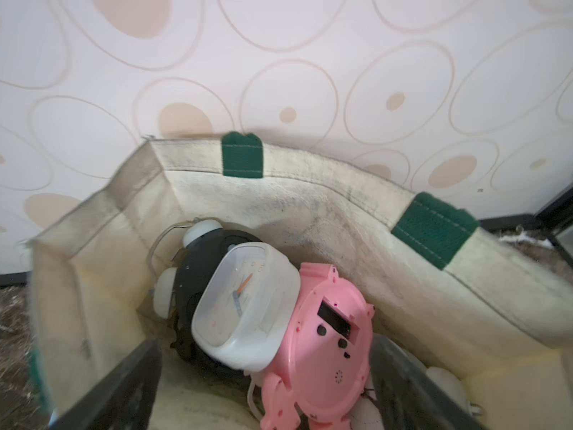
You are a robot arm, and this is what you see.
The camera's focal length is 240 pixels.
Query: What's the range from the camera to the pink clock seen at x=327, y=335 in mm?
Result: By my estimate, the pink clock seen at x=327, y=335 is 211mm from the camera.
Query: Farther one, the white square alarm clock seen at x=245, y=301 or the point at x=539, y=282?
Result: Given the white square alarm clock seen at x=245, y=301 and the point at x=539, y=282, the farther one from the lens is the white square alarm clock seen at x=245, y=301.
Query: Say the depth of the bag seen at x=293, y=194. Give it in mm.
Result: The camera sees the bag seen at x=293, y=194 at a depth of 239mm.
Query: How far apart, point to point, are the point at x=333, y=302 and the point at x=483, y=300 in mm?
Result: Measured in 3D, the distance from the point at x=333, y=302 to the point at x=483, y=300 is 102mm.
Query: Now determine: the black twin-bell clock seen at x=196, y=268 or the point at x=365, y=130, which is farther from the camera?
Result: Between the black twin-bell clock seen at x=196, y=268 and the point at x=365, y=130, the more distant from the lens is the point at x=365, y=130.
Query: What is the distance between the camera and the point at x=519, y=139 in mm?
Result: The point at x=519, y=139 lies at roughly 324mm from the camera.
